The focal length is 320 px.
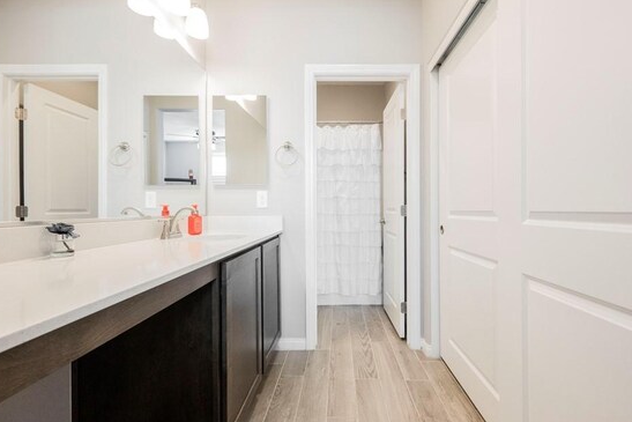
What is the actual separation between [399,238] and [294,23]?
1.74m

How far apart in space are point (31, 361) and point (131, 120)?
4.10ft

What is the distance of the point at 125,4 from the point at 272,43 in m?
1.02

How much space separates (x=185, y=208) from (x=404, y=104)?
164 cm

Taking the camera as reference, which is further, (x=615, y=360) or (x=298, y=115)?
(x=298, y=115)

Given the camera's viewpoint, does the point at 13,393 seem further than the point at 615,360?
No

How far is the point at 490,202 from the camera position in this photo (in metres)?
1.36

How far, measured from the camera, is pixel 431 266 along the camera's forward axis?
6.65 feet

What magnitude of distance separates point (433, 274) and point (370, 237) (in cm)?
132

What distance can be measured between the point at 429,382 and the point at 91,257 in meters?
1.74

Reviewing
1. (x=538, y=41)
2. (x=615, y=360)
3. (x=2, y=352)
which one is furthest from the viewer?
(x=538, y=41)

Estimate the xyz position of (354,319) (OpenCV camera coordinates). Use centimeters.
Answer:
(35, 99, 287)

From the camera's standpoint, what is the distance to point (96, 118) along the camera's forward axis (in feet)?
4.07

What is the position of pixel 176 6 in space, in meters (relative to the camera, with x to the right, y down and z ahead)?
(-0.77, -1.14, 1.80)

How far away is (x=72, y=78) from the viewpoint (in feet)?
3.76

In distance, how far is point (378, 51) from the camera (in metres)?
2.22

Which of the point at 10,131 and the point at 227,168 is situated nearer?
the point at 10,131

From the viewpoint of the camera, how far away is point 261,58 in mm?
2275

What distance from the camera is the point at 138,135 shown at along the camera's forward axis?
5.14ft

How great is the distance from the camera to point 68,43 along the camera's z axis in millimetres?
1147

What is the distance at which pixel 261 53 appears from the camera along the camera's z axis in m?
2.27

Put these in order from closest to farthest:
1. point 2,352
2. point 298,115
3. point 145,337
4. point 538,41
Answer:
point 2,352 < point 538,41 < point 145,337 < point 298,115

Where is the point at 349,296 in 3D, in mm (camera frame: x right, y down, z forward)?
(363, 902, 3337)
